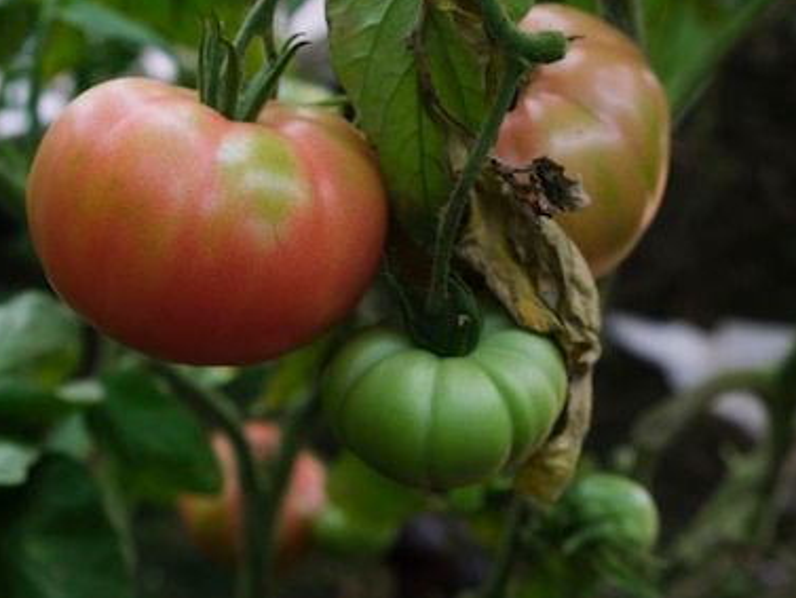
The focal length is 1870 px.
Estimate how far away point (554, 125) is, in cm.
46.0
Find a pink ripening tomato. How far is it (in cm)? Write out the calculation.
Pixel: (205, 222)
Edges: (28, 193), (383, 248)
Span in pixels = √((383 − 28)² + (248 − 193)²) = 359 px
Real span ≈ 8.1 cm
Distance = focal length × real span ÷ span in pixels = 1870 × 8.1 ÷ 359 = 42.2 cm
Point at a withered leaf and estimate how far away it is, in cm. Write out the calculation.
Pixel: (541, 309)
Edges: (490, 165), (571, 478)
Span in pixels = √((571 − 490)² + (478 − 165)²) = 323 px
Real span ≈ 7.8 cm
Distance = focal length × real span ÷ span in pixels = 1870 × 7.8 ÷ 323 = 45.2 cm
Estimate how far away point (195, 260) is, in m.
0.416
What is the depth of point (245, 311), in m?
0.422
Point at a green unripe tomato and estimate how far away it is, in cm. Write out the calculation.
Pixel: (444, 404)
Edges: (326, 410), (564, 398)
Span in pixels = √((564 − 326)² + (410 − 398)²) = 238 px
Real span ≈ 5.6 cm
Distance = focal length × real span ÷ span in pixels = 1870 × 5.6 ÷ 238 = 44.0 cm
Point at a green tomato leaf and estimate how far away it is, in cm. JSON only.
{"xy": [398, 55], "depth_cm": 44.0}
